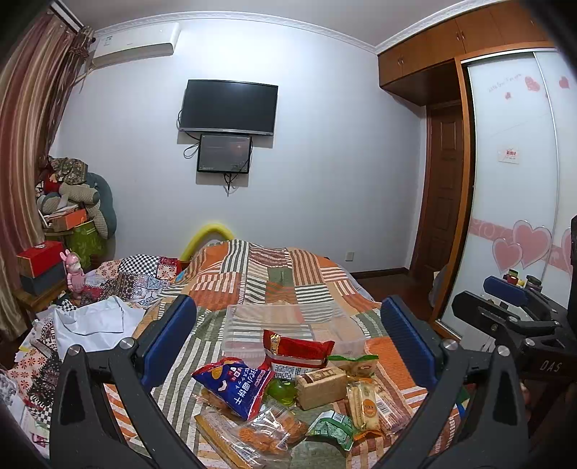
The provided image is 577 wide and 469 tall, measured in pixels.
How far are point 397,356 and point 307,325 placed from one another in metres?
0.244

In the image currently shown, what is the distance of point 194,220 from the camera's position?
1.643 m

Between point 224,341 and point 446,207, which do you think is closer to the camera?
point 224,341

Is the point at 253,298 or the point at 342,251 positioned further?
the point at 342,251

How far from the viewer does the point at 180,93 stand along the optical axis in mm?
1346

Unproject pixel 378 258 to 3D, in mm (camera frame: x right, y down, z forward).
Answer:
(979, 275, 2284)

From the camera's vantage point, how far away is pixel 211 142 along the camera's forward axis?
146.6 centimetres

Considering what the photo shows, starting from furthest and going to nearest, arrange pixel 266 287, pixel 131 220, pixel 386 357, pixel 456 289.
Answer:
1. pixel 131 220
2. pixel 456 289
3. pixel 266 287
4. pixel 386 357

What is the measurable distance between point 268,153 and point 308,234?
773mm

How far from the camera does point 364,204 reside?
204.6 centimetres

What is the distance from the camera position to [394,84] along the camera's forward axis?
1652 millimetres

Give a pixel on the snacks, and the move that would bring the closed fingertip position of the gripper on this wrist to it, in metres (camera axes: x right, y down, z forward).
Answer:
(289, 393), offset (0.000, 0.205, 0.140)

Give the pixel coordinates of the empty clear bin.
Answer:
(289,325)

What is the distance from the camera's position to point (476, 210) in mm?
1027

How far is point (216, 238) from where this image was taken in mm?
1712

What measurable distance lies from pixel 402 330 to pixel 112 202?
1952mm

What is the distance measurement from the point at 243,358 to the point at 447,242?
7.262 ft

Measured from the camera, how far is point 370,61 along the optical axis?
1.688 meters

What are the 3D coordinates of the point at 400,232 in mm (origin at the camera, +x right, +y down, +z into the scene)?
(1243, -5, 2277)
